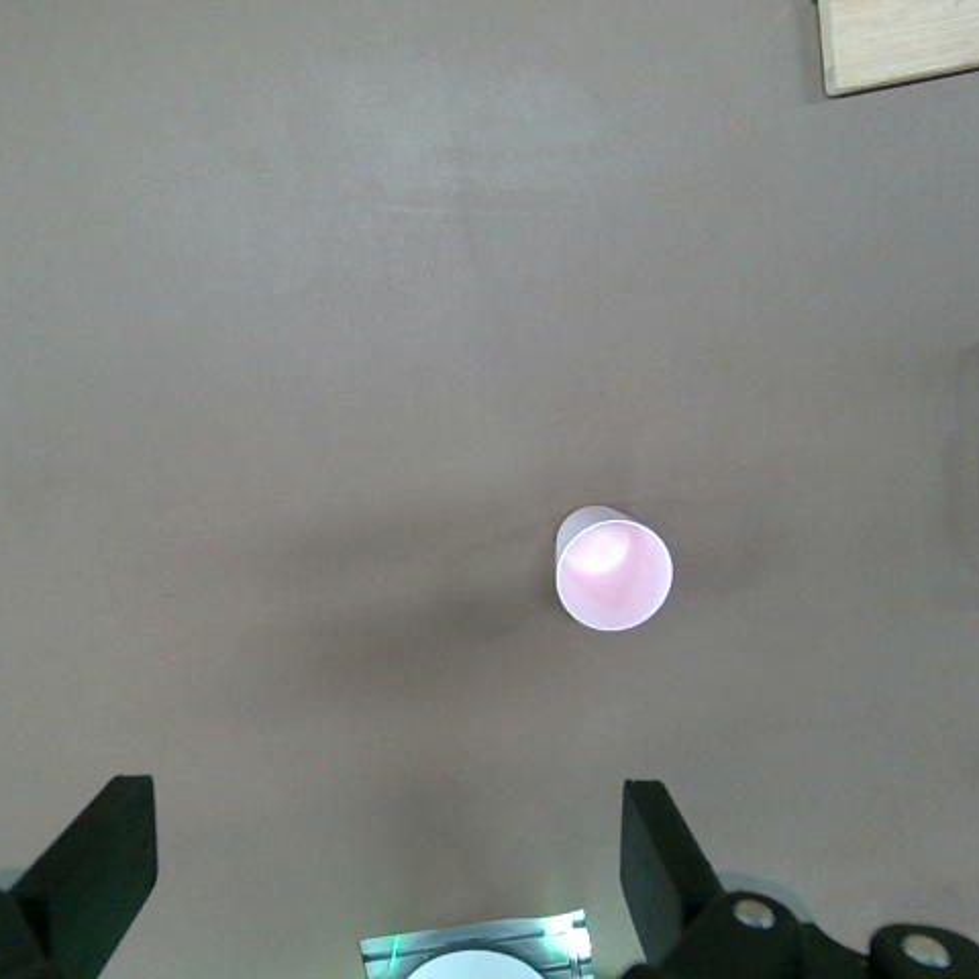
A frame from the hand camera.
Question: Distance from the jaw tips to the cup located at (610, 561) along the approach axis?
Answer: Approximately 416 millimeters.

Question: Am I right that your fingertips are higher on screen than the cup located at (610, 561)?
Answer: No.

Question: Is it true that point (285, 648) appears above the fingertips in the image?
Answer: Yes.

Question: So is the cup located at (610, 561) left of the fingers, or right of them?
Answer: From what I can see, right.

